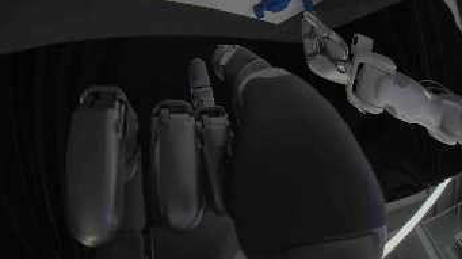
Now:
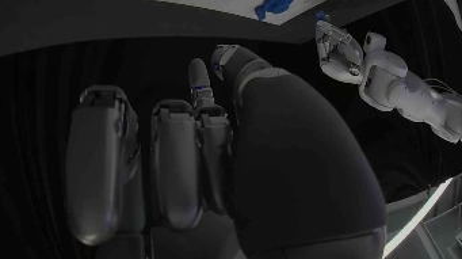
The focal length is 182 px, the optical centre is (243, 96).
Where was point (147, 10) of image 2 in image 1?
[144, 8]
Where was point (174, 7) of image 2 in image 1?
[171, 6]
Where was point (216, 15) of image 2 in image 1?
[214, 14]
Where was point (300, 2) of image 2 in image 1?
[298, 0]
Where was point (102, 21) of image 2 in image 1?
[99, 19]
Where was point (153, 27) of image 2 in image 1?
[151, 26]
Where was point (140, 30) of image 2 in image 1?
[137, 29]
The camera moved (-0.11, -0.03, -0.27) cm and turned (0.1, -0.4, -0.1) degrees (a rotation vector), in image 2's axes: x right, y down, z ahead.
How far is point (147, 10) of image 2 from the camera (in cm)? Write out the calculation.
Match in image 1: (144, 8)
Lens distortion: too large to triangulate
Depth ≈ 23.2 cm
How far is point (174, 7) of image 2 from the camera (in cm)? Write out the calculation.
Match in image 1: (171, 6)
Lens distortion: too large to triangulate
Depth ≈ 25.6 cm
